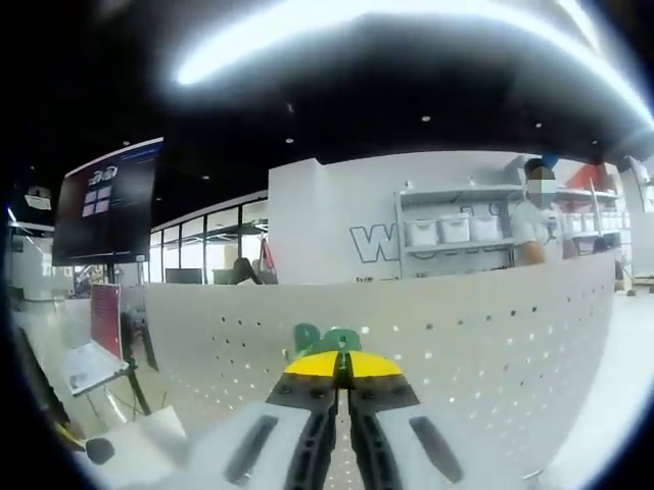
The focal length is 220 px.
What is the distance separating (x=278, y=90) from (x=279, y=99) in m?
0.13

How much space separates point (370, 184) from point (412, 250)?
1.20m

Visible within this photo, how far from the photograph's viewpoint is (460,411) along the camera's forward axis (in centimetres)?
13.7

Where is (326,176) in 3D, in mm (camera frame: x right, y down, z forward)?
(-193, -1049, 2910)

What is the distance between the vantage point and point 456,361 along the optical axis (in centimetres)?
14.4

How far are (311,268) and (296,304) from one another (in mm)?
2550

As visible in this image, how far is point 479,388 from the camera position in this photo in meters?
0.14

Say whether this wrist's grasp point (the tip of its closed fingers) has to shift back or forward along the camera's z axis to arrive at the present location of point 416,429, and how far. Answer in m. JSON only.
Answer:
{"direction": "back", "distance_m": 0.083}

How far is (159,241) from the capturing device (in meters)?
4.62

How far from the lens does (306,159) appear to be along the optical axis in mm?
2819

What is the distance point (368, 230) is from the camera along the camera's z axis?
2.71m

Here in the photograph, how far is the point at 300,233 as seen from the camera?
9.000 feet

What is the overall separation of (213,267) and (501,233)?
498.6 cm

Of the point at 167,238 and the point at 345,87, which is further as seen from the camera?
the point at 167,238

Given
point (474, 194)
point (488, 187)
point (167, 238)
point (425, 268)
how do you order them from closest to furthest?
1. point (488, 187)
2. point (474, 194)
3. point (425, 268)
4. point (167, 238)

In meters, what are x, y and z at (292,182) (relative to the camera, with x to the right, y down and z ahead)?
(-0.652, -0.942, 2.821)

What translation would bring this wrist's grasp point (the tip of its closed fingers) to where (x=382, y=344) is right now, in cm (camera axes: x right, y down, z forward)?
(2.3, 2.1, 3.4)

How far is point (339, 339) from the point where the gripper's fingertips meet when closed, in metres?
0.01

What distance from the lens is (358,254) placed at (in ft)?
8.95

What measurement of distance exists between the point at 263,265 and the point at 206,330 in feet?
8.37

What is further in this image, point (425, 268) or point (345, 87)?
point (425, 268)

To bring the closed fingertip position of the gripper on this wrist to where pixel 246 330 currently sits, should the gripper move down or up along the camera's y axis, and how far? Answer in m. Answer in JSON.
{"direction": "down", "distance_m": 0.026}

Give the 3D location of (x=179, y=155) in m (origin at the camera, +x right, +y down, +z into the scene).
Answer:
(-2.294, -1.358, 2.225)

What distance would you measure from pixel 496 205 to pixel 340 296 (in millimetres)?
2906

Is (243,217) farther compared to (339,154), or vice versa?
(243,217)

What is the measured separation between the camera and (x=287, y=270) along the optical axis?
108.61 inches

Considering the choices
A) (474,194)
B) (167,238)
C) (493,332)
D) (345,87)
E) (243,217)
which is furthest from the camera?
(167,238)
